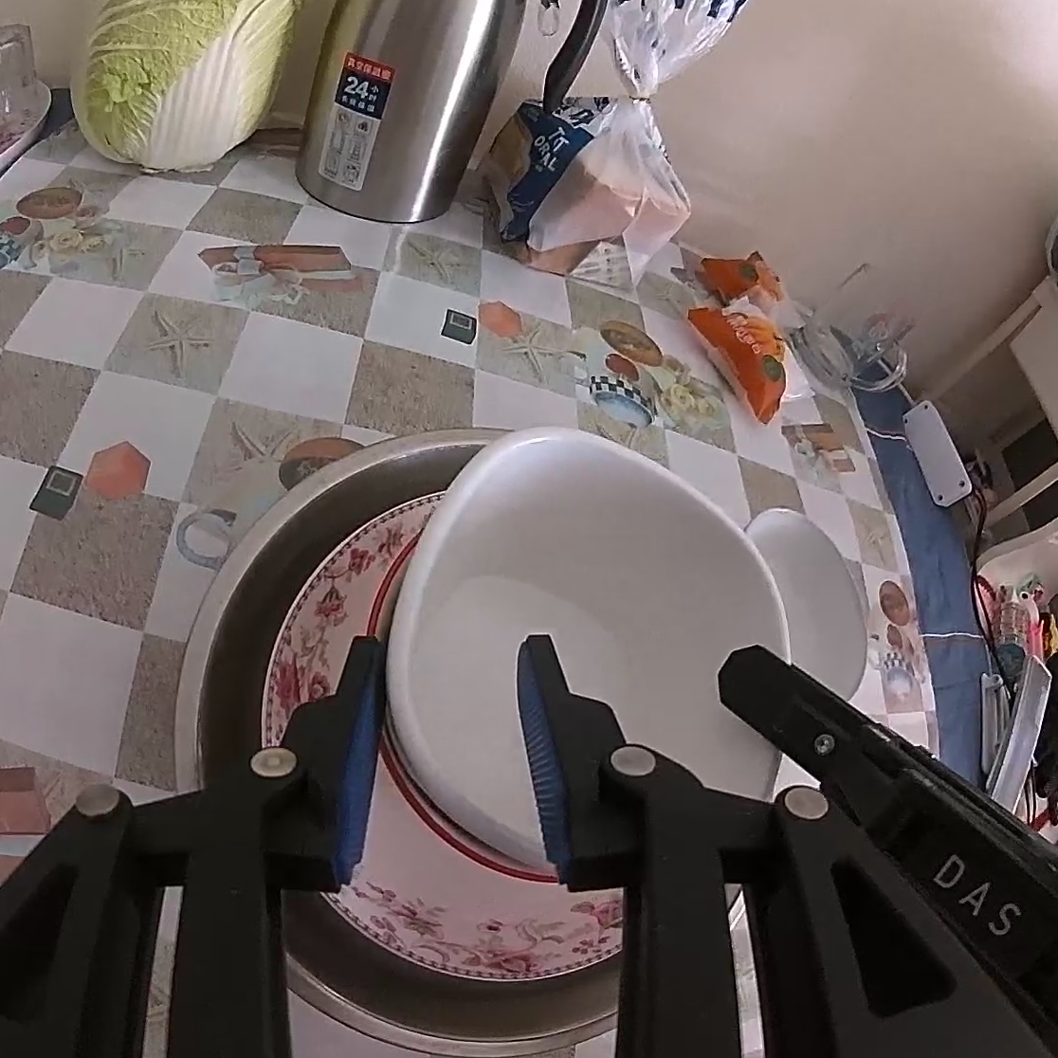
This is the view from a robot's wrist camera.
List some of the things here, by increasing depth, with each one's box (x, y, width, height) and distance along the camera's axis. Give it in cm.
1. large metal bowl: [176, 430, 443, 626], 12.8 cm
2. pink floral plate: [262, 495, 360, 486], 16.5 cm
3. orange snack packet: [687, 307, 100, 116], 38.9 cm
4. orange snack packet: [696, 252, 90, 59], 45.6 cm
5. white power bank: [903, 401, 70, 106], 46.6 cm

